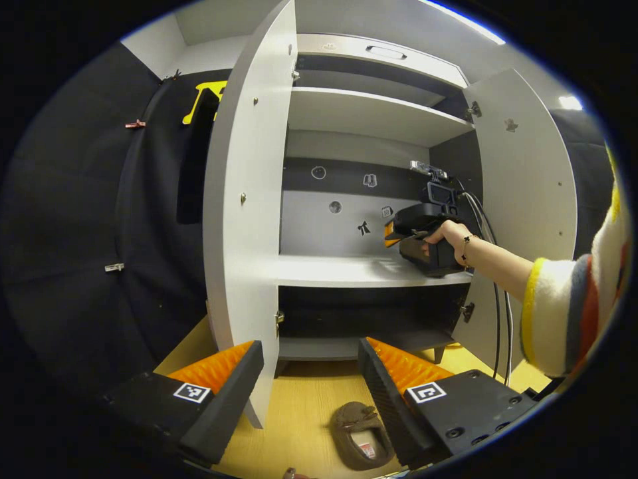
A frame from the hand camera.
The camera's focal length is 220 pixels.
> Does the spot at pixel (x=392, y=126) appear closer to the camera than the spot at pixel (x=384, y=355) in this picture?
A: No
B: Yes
A
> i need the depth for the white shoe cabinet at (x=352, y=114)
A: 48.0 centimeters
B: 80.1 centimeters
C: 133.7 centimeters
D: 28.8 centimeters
A
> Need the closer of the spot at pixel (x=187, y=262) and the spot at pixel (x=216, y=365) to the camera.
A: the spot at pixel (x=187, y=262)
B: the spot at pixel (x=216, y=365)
B
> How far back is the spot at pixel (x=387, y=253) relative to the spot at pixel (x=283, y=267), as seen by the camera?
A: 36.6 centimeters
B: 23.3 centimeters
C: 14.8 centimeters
B
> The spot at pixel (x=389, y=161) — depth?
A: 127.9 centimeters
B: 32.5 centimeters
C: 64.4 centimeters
C
